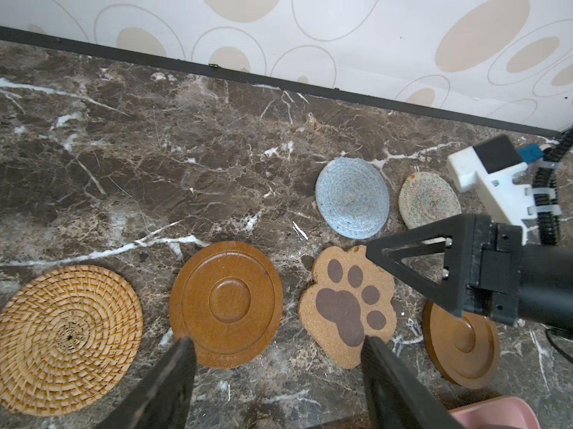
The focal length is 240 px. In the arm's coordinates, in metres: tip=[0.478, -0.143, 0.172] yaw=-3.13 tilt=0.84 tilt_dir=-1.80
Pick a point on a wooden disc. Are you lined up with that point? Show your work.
Wooden disc: at (226, 305)
Spot straight below the gripper: (235, 327)
Offset right in the picture ≈ -0.009 m
Offset up in the picture ≈ 0.019 m
Picture right, in the arm's axes = (cos(yaw), sin(yaw)) = (cos(-3.13), sin(-3.13)) = (-1.000, -0.012)
Picture up, in the arm's axes = (-sin(yaw), cos(yaw)) = (0.012, -1.000)
Move = offset right × picture right + offset up × picture up = -0.009 × (-1.000, -0.012) + 0.019 × (0.012, -1.000) = (0.009, -0.019) m
Goal = tip + move = (0.478, -0.143) + (0.009, -0.019) = (0.487, -0.162) m
Distance to move = √(0.009² + (-0.019)²) = 0.021 m
Lined up (within 0.02 m)? 0.021 ≥ 0.02, so no
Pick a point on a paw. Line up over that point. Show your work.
Paw: at (345, 305)
Spot straight below the gripper: (235, 327)
Offset right in the picture ≈ 0.121 m
Offset up in the picture ≈ 0.019 m
Picture right, in the arm's axes = (cos(yaw), sin(yaw)) = (cos(-3.13), sin(-3.13)) = (-1.000, -0.012)
Picture up, in the arm's axes = (-sin(yaw), cos(yaw)) = (0.012, -1.000)
Move = offset right × picture right + offset up × picture up = 0.121 × (-1.000, -0.012) + 0.019 × (0.012, -1.000) = (-0.121, -0.020) m
Goal = tip + move = (0.478, -0.143) + (-0.121, -0.020) = (0.357, -0.163) m
Distance to move = √((-0.121)² + (-0.020)²) = 0.123 m
Lined up before the move (within 0.02 m)? 0.123 ≥ 0.02, so no
